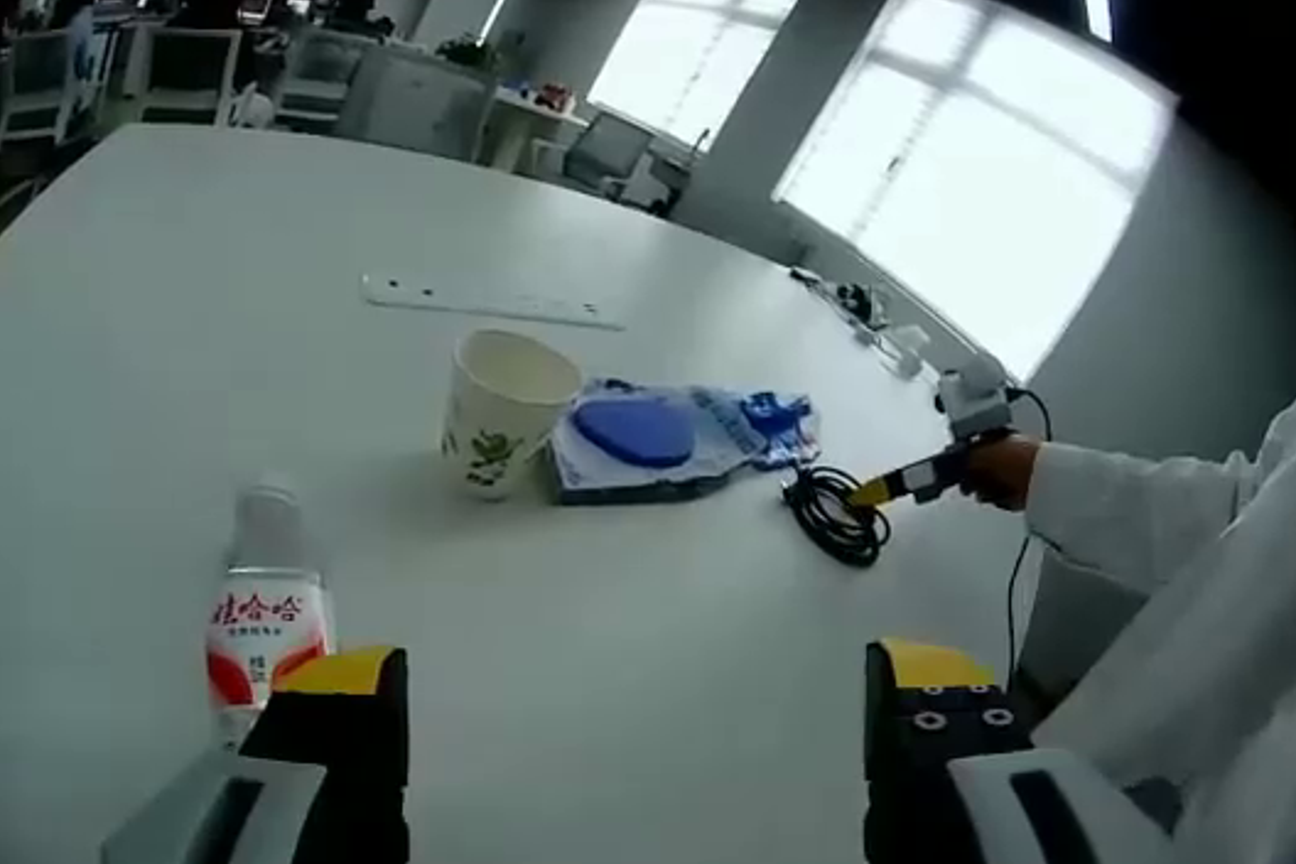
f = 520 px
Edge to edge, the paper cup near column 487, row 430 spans 5.9 centimeters.
